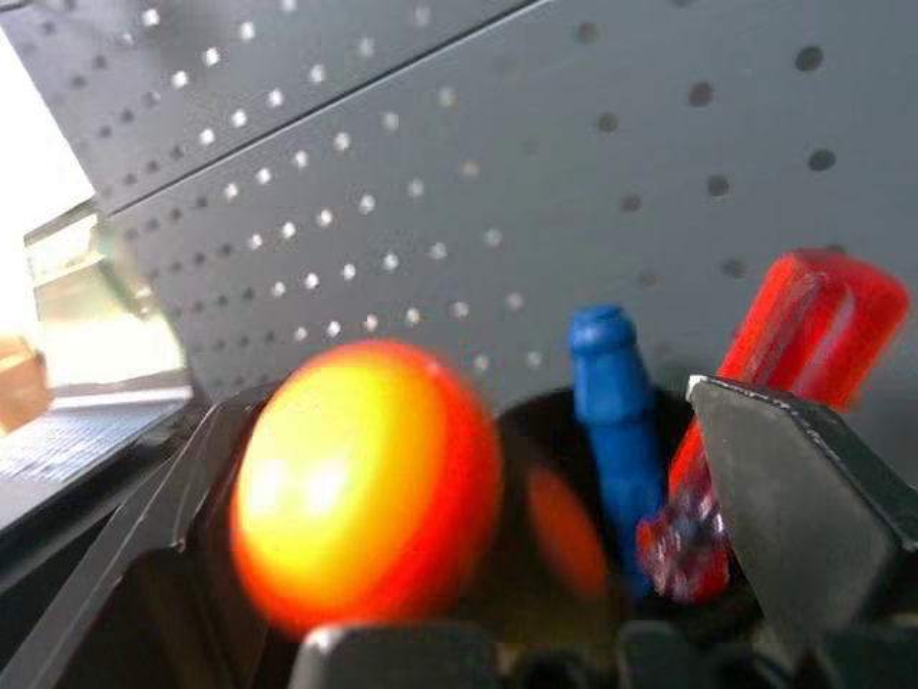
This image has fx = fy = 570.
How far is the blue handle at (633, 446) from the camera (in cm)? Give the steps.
Actual size ≈ 1.7 cm
Endpoints: (595, 458), (656, 440)
Size in pixels = √((656 − 595)² + (458 − 440)²) = 64 px
Distance = focal length × actual size / size in pixels = 570 × 1.7 / 64 = 15.1 cm
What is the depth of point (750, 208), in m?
0.17
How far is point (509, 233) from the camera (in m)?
0.22
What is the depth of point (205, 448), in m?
0.07
